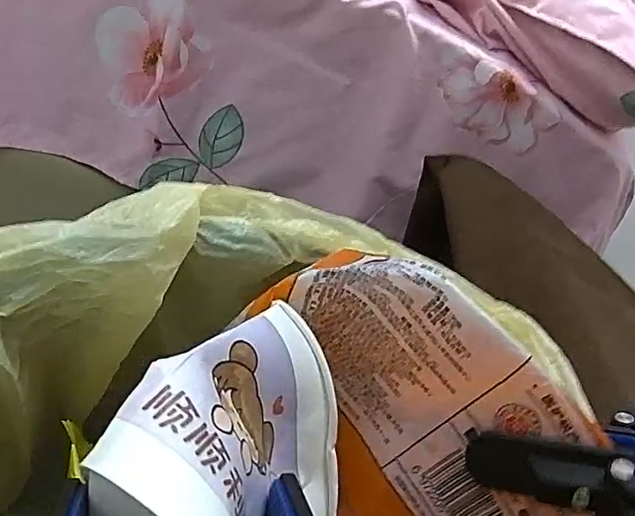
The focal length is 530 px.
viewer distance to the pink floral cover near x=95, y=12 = 43.1 cm
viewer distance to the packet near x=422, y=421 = 15.8 cm
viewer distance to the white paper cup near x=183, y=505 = 8.8 cm
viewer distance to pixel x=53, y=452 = 15.1 cm
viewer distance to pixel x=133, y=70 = 45.9 cm
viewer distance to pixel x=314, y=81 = 45.1 cm
